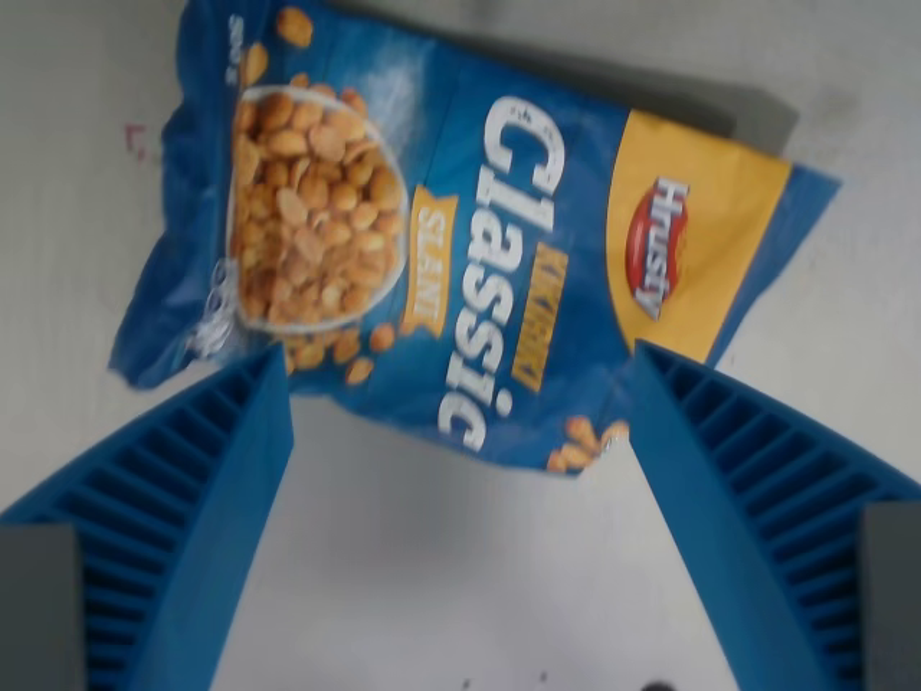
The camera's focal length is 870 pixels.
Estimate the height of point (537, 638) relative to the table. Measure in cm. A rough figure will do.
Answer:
Relative to the table, the height of point (537, 638) is 0 cm.
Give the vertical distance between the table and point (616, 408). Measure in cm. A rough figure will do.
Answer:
Point (616, 408) is 3 cm above the table.
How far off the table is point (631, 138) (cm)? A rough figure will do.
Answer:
Measured up from the table, point (631, 138) is at 2 cm.
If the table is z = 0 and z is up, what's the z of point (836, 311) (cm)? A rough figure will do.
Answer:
Point (836, 311) is 0 cm above the table.
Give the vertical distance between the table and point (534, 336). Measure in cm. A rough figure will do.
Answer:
Relative to the table, the height of point (534, 336) is 2 cm.
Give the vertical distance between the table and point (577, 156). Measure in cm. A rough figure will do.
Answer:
Point (577, 156) is 2 cm above the table.
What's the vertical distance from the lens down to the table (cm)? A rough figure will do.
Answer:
The lens's height over the table is 32 cm.
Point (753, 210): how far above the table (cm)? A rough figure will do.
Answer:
Relative to the table, the height of point (753, 210) is 3 cm.
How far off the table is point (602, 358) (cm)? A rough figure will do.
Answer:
Relative to the table, the height of point (602, 358) is 3 cm.
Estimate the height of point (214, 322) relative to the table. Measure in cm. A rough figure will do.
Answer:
Measured up from the table, point (214, 322) is at 4 cm.
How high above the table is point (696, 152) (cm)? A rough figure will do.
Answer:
Point (696, 152) is 3 cm above the table.
